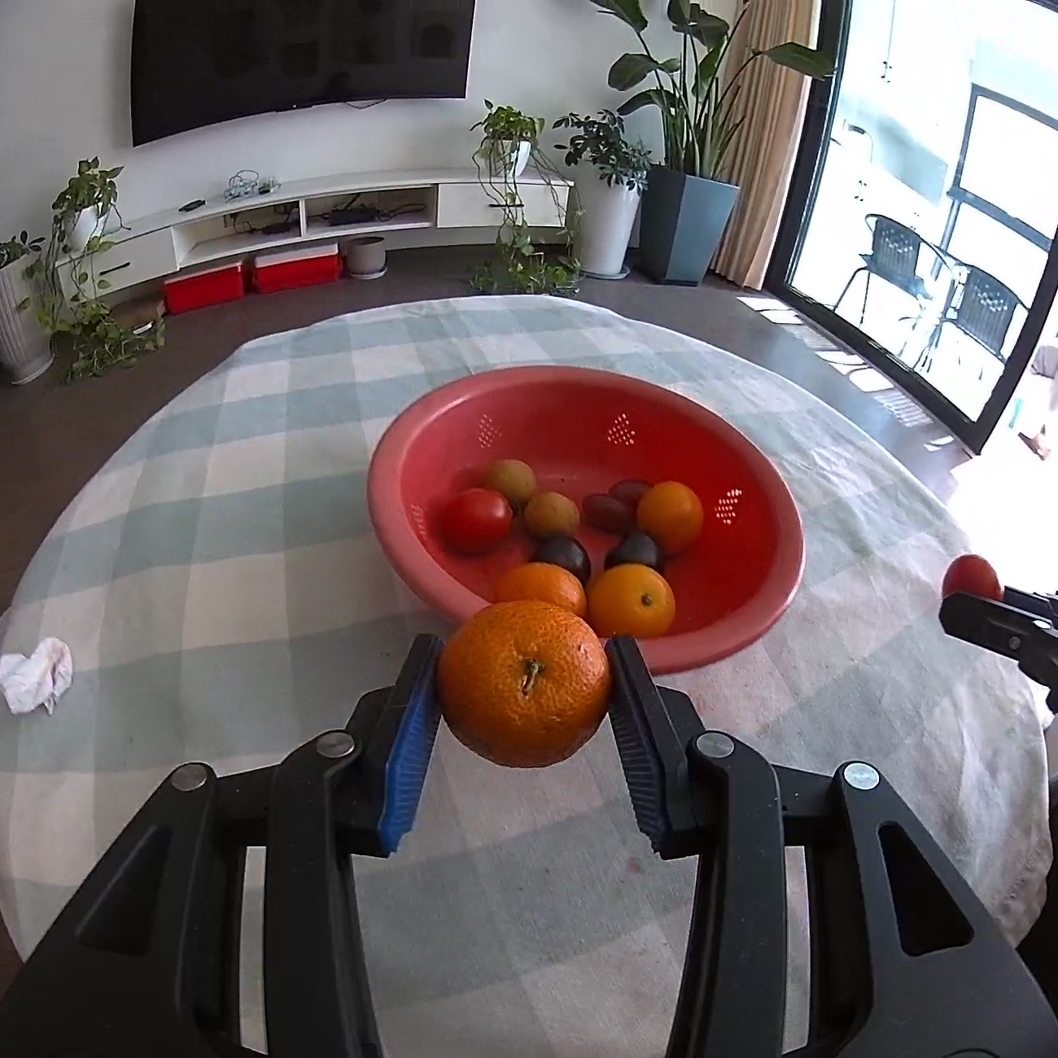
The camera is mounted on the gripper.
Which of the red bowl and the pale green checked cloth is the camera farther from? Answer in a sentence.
In terms of distance to the camera, between the red bowl and the pale green checked cloth the larger belongs to the red bowl.
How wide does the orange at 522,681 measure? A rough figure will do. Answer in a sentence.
From the image, the width of the orange at 522,681 is estimated at 0.04 meters.
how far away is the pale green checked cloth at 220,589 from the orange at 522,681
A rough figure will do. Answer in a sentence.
In the real scene, the orange at 522,681 and the pale green checked cloth at 220,589 are separated by 0.18 meters, point to point.
